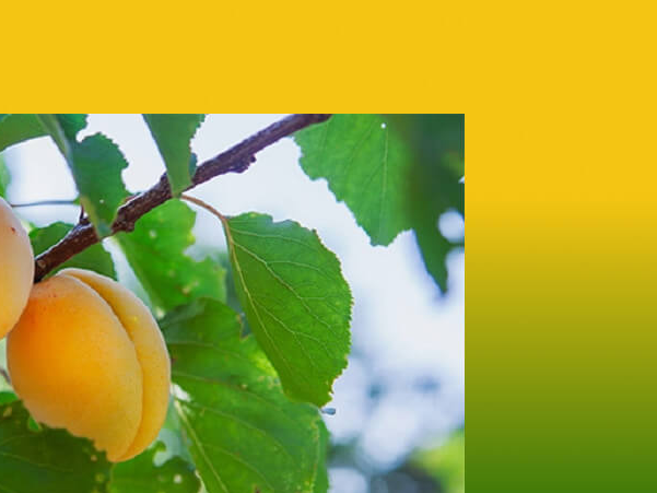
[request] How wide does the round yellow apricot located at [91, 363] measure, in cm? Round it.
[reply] Approximately 5 centimeters.
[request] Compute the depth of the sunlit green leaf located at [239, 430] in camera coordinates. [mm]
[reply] Approximately 477 millimeters.
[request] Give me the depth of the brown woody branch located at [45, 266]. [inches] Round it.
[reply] Approximately 17 inches.
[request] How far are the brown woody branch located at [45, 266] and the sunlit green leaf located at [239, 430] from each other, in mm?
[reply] Approximately 77 millimeters.
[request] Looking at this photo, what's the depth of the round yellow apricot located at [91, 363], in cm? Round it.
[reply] Approximately 42 centimeters.
